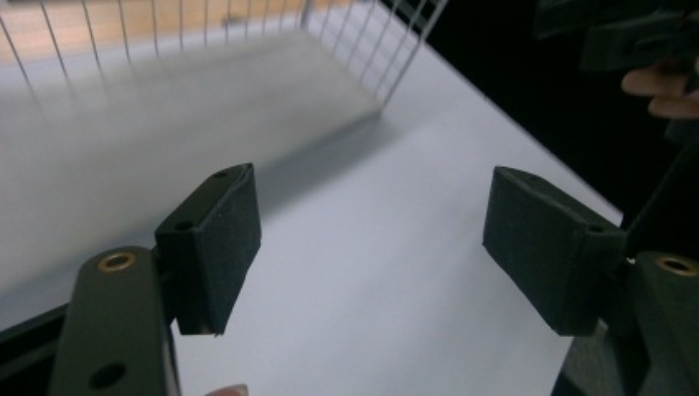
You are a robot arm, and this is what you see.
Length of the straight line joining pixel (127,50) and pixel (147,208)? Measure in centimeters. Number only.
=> 16.8
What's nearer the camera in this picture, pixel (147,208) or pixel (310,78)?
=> pixel (147,208)
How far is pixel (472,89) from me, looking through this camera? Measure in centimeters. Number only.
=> 54.5
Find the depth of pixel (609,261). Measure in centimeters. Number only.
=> 7.1
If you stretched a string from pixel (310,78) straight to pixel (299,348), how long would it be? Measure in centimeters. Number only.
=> 28.0
